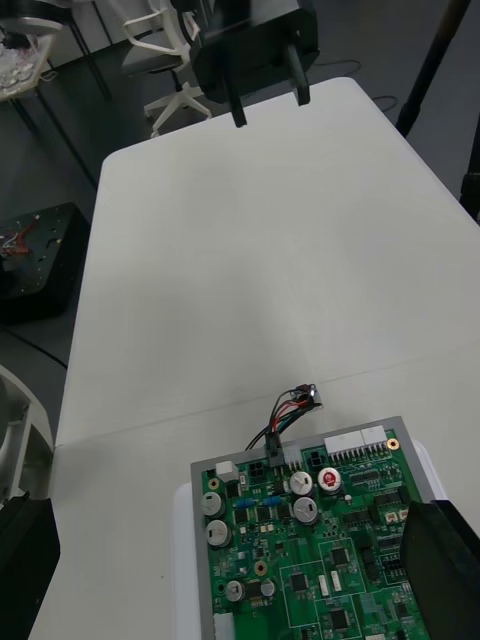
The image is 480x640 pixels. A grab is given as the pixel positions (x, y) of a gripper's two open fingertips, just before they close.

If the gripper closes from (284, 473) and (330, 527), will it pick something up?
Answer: Yes

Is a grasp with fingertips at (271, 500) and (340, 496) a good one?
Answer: No

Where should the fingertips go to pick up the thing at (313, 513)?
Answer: [[294, 464], [319, 538]]

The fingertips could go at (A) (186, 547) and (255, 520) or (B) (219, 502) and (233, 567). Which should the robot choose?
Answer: A

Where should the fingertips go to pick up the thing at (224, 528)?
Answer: [[184, 552], [257, 517]]

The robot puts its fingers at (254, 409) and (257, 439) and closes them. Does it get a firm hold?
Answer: No

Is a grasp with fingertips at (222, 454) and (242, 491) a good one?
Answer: Yes

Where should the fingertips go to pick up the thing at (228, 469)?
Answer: [[228, 455], [231, 494]]

